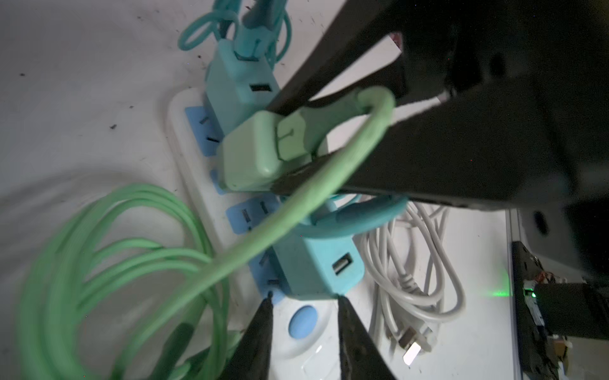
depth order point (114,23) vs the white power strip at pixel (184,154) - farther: point (114,23)
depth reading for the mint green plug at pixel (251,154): 9.1 centimeters
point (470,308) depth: 25.6 centimeters
